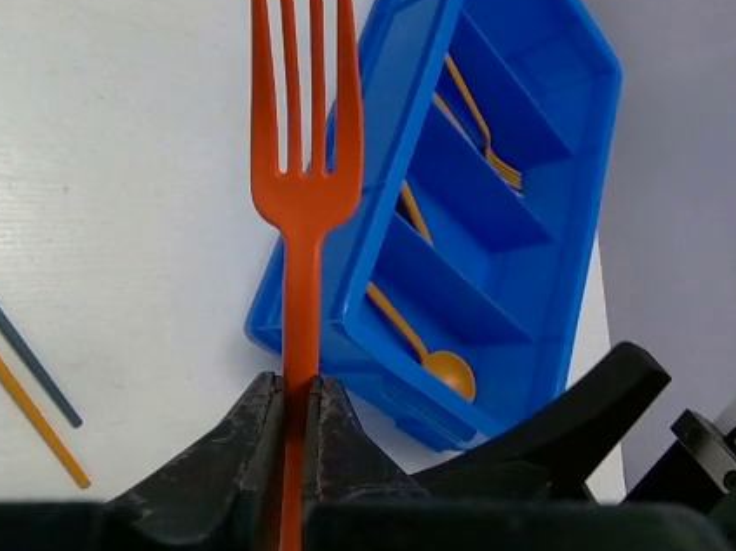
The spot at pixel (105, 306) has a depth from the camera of 32.0 centimetres.
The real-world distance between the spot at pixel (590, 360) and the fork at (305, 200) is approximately 58.8 centimetres.
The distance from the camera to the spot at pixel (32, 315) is 29.4 centimetres.
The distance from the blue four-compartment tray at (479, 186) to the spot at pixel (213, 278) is 20.8 centimetres.
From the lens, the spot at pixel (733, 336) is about 67.4 centimetres away.
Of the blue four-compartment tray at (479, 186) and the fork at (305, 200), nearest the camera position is the fork.
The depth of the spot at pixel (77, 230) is 31.5 centimetres.
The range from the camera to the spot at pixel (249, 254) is 38.6 centimetres.
